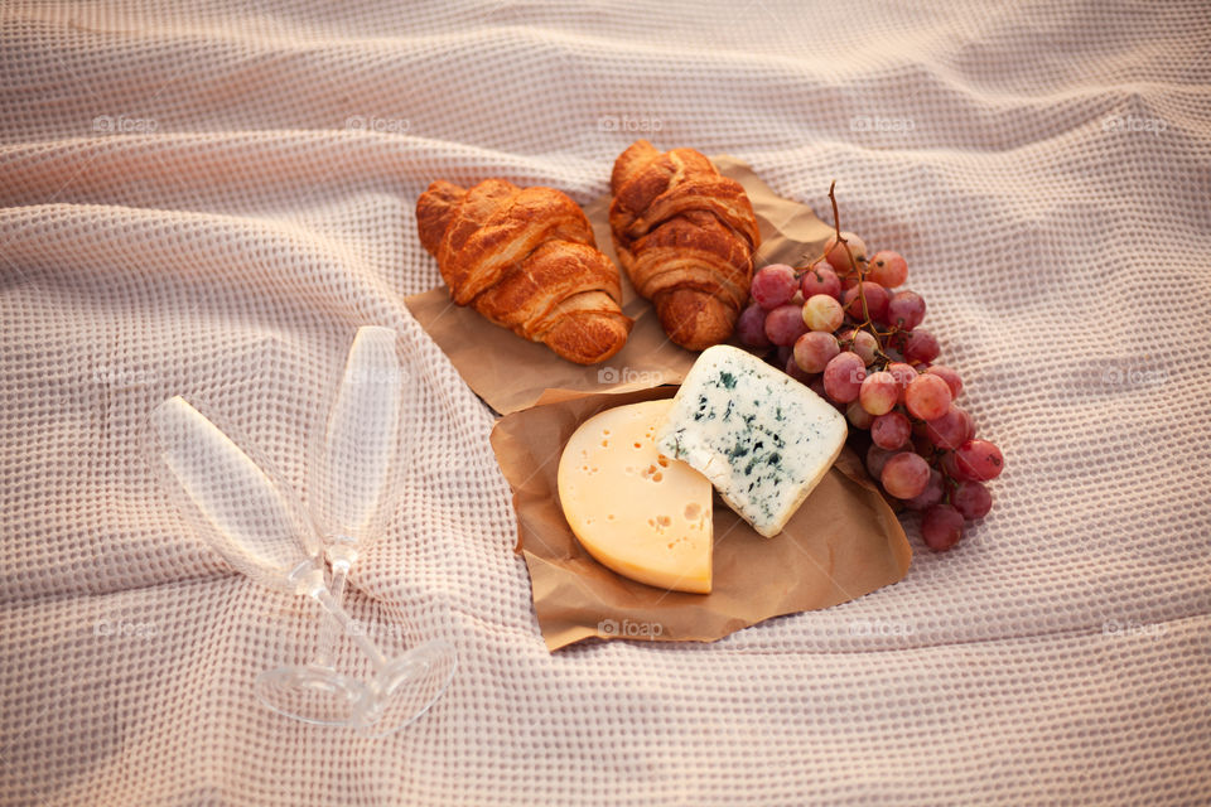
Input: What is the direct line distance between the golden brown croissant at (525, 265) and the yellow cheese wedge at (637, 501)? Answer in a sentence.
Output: The straight-line distance between the golden brown croissant at (525, 265) and the yellow cheese wedge at (637, 501) is 158mm.
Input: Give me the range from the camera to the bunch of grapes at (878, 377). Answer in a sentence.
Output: In camera coordinates, the bunch of grapes at (878, 377) has a depth of 541mm.
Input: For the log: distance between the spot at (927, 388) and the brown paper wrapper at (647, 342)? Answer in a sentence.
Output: The actual distance between the spot at (927, 388) and the brown paper wrapper at (647, 342) is close to 176mm.
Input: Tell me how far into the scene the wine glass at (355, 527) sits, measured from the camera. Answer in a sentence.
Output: Measured from the camera, the wine glass at (355, 527) is 492mm away.
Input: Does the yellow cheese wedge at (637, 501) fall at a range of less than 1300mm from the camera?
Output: yes
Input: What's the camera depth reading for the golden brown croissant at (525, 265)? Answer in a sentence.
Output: The estimated depth of the golden brown croissant at (525, 265) from the camera is 604mm.
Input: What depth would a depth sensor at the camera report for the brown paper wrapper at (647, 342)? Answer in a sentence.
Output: The range from the camera to the brown paper wrapper at (647, 342) is 634mm.
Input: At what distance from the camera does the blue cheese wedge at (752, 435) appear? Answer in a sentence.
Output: The estimated depth of the blue cheese wedge at (752, 435) from the camera is 555mm.
